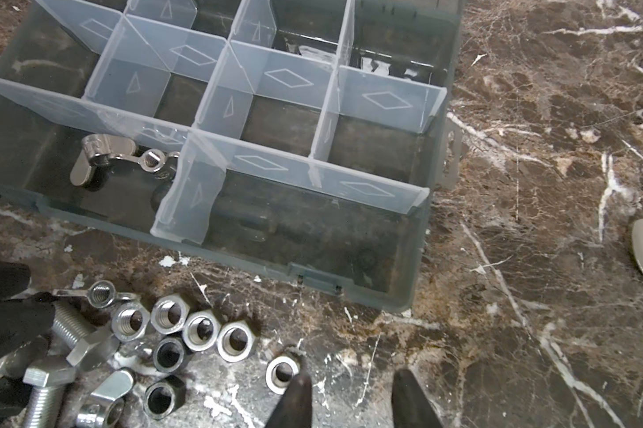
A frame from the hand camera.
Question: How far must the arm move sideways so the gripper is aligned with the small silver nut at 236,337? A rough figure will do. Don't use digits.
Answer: seventy-nine millimetres to the left

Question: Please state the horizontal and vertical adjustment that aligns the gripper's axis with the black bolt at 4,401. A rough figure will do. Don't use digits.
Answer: two hundred nine millimetres to the left / eighty-seven millimetres down

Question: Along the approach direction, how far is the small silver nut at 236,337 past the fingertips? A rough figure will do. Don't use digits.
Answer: eighty-nine millimetres

